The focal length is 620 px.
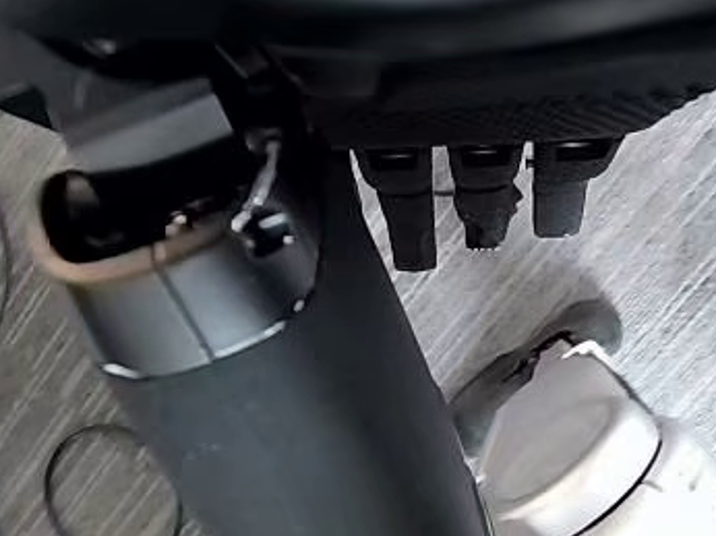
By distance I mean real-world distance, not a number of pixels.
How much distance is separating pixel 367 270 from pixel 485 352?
521mm

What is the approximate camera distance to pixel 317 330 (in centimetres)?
6.5

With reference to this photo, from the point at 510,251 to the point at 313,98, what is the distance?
0.525 m

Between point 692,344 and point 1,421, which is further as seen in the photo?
point 1,421

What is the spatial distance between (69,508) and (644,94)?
2.503ft

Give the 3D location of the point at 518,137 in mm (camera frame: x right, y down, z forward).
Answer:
(20, -16, 77)

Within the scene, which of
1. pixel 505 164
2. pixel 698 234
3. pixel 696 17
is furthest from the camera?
pixel 698 234

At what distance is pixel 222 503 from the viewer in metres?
0.070

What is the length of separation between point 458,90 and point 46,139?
27.52 inches

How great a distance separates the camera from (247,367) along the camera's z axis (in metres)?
0.063

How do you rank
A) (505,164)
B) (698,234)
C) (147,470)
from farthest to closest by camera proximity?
(147,470), (698,234), (505,164)

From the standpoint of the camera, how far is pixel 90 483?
2.225 ft

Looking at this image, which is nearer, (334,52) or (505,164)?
(334,52)

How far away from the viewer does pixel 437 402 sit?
0.082m

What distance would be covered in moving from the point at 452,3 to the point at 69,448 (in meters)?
0.738

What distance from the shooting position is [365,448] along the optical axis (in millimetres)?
70

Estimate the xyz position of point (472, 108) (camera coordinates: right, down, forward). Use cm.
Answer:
(1.2, -1.7, 6.6)

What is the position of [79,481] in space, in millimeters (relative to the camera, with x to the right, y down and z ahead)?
(-296, 229, 681)

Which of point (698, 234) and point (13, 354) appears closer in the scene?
point (698, 234)

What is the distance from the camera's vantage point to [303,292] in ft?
0.208

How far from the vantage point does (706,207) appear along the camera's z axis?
1.733ft

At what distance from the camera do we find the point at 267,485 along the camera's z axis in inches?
2.69
